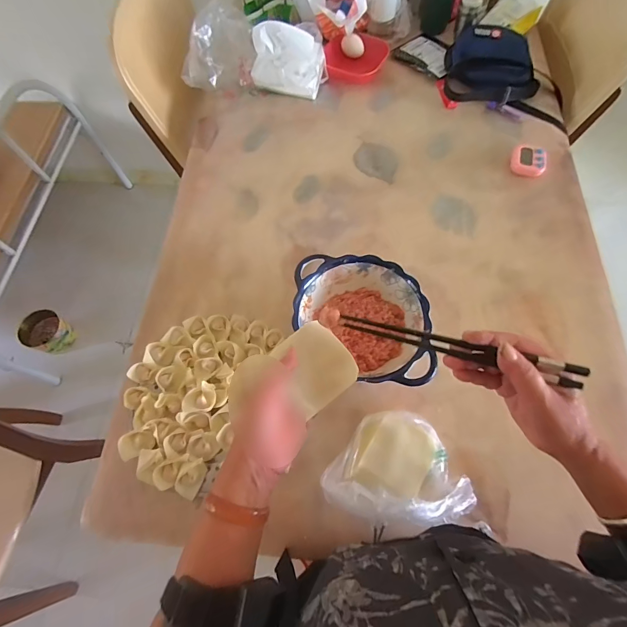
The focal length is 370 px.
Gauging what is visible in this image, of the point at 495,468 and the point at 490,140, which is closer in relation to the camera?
the point at 495,468

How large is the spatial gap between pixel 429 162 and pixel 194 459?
691 mm

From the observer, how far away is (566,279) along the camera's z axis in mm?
630

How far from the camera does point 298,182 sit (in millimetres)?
754

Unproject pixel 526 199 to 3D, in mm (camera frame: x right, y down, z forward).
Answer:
(403, -215, 702)

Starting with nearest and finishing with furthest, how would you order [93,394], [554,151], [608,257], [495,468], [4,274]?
[495,468] < [554,151] < [4,274] < [93,394] < [608,257]

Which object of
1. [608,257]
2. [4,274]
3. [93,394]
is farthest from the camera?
[608,257]

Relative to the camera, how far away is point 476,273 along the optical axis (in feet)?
2.14

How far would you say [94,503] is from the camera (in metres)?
0.53

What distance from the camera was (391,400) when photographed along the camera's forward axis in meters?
0.57

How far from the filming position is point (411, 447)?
0.52m

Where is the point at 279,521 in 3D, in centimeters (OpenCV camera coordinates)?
(-4.6, 28.2, 50.1)

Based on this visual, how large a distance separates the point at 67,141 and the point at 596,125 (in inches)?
102.86

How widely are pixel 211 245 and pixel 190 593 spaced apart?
0.53 meters

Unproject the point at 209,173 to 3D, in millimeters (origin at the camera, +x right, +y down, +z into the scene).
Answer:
(-212, -287, 757)

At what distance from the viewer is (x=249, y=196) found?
0.73m

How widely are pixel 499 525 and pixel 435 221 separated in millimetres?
500

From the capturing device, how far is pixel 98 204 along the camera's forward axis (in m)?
1.64

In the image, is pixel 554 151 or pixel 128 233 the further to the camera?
pixel 128 233

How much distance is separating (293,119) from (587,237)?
63.0 cm

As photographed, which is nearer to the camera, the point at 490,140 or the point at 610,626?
the point at 610,626

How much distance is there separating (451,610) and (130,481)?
1.525ft

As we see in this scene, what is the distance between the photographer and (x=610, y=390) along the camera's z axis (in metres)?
0.57
